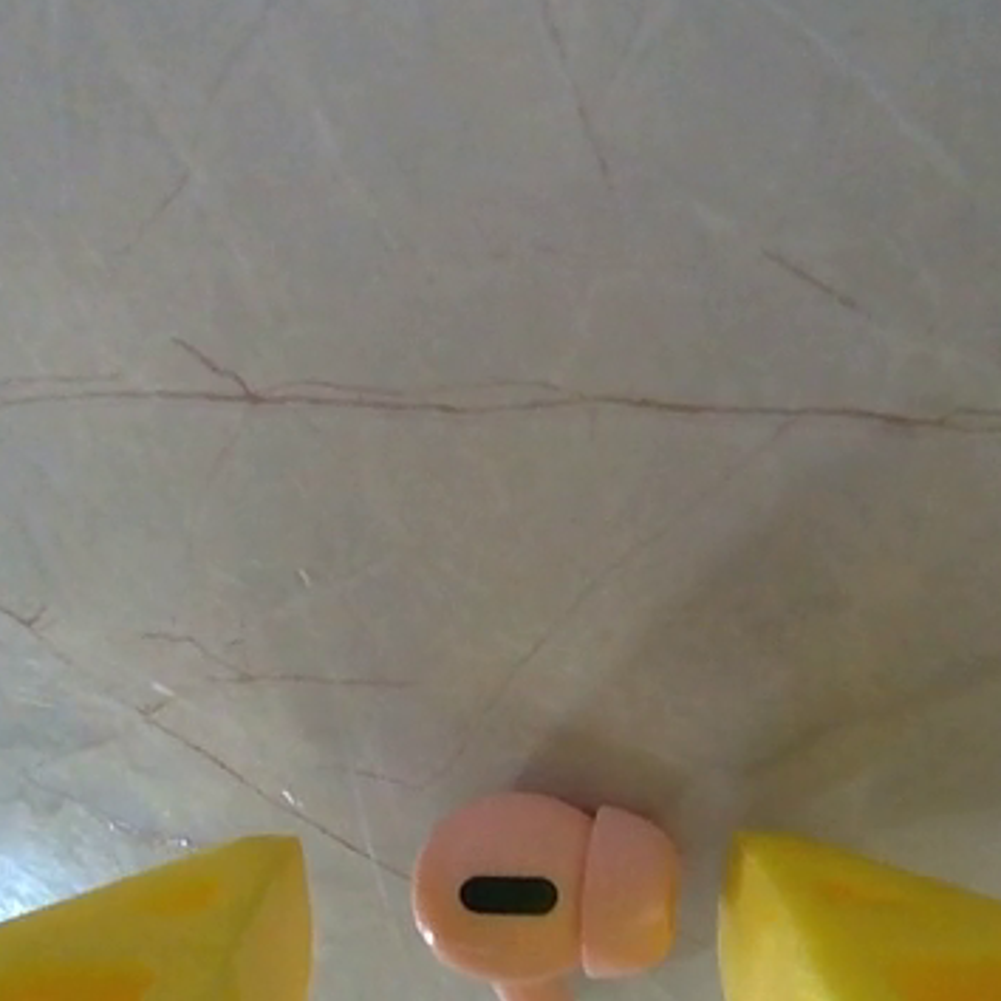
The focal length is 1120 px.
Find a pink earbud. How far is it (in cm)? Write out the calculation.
Position in the image: (535, 892)
Opposite edges: (464, 810), (628, 974)
Size in pixels = √((628 - 464)² + (974 - 810)²) = 232 px
Actual size ≈ 1.9 cm
Distance = focal length · actual size / size in pixels = 1120 · 1.9 / 232 = 9.2 cm
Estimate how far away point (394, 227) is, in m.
0.080
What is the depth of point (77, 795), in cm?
12.0
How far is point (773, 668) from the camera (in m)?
0.087
